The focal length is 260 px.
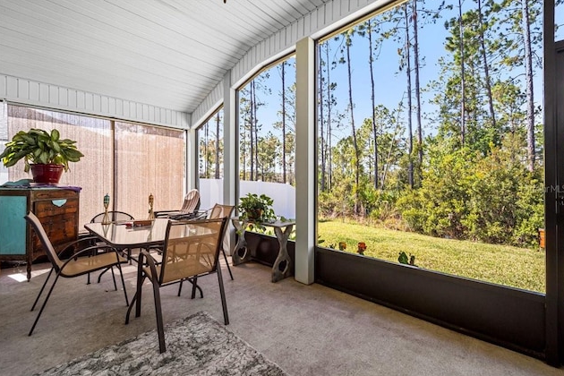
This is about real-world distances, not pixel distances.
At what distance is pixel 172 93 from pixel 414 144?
4121 millimetres

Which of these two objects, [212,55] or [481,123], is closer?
[481,123]

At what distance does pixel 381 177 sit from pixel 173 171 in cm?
426

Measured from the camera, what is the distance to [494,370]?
164 cm

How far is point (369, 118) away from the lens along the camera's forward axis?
9.13ft

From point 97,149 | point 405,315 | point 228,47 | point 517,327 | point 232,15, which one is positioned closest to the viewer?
point 517,327

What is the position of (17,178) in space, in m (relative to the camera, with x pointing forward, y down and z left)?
(3.79, -0.13, 3.78)

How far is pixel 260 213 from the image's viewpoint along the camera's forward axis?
337 cm

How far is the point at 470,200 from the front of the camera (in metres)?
2.15

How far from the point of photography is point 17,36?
3080mm

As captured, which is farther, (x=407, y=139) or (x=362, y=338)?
(x=407, y=139)

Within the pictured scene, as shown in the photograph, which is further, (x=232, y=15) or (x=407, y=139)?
(x=232, y=15)

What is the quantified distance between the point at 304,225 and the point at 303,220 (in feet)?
0.17

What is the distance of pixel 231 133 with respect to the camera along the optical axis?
13.7 feet

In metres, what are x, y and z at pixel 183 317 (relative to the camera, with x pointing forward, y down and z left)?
(2.28, 1.12, 0.85)

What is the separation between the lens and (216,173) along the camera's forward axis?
496 centimetres

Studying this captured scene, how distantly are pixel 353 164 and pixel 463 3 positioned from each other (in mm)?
1620

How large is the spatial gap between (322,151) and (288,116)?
2.67 ft

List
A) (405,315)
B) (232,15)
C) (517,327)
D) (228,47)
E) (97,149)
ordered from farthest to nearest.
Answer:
(97,149) → (228,47) → (232,15) → (405,315) → (517,327)

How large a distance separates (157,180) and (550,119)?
546cm

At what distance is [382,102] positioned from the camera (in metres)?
2.68

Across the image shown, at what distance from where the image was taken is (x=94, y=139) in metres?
4.49

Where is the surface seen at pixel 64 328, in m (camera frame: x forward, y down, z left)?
(2.11, 1.11, 1.73)
